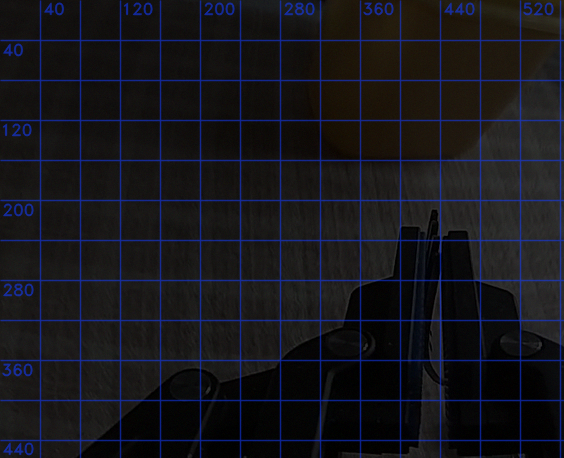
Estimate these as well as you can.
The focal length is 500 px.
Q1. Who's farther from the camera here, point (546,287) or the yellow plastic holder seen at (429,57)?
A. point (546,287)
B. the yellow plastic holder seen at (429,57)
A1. A.

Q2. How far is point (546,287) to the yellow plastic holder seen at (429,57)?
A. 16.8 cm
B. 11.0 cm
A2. A.

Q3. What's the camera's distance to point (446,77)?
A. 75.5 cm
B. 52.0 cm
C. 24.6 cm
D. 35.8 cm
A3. C.

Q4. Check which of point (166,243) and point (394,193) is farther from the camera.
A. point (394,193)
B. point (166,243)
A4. A.

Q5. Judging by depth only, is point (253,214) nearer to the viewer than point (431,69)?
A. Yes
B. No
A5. B.

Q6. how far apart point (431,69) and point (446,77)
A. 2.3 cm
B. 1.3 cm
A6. B.

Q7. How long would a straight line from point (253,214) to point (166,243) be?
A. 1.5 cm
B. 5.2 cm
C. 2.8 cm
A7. B.

